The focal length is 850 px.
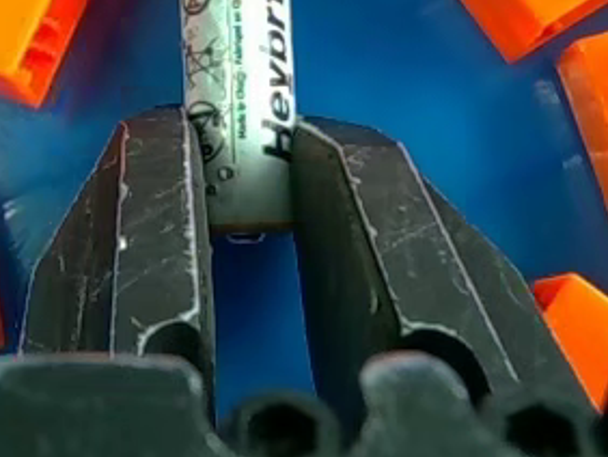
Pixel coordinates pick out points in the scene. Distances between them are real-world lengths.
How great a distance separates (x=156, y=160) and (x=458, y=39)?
0.160 feet

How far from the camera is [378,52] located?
0.113 m

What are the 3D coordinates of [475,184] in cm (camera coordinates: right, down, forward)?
(2.2, -0.6, 11.3)

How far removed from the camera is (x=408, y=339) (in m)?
0.068

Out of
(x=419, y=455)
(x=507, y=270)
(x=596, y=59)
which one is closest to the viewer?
(x=419, y=455)

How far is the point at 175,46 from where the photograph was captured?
0.111 meters

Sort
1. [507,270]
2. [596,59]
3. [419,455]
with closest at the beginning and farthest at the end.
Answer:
1. [419,455]
2. [507,270]
3. [596,59]

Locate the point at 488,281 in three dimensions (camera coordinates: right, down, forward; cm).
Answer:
(1.5, 0.4, 7.4)

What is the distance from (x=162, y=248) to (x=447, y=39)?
5.9cm

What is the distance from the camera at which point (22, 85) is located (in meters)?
0.098

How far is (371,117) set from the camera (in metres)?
0.113

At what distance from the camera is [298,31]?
0.113 m

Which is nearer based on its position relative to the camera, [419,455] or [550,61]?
[419,455]

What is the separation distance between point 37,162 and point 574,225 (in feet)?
0.225

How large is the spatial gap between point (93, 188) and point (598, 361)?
5.6 cm

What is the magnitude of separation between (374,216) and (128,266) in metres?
0.022

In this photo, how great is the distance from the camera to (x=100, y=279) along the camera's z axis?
70mm

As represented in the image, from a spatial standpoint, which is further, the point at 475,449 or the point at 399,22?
the point at 399,22

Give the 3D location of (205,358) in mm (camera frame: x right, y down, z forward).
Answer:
(-8, 10, 68)

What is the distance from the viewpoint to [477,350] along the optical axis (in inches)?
2.65

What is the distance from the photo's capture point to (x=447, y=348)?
0.069m

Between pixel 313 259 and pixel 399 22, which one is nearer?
pixel 313 259
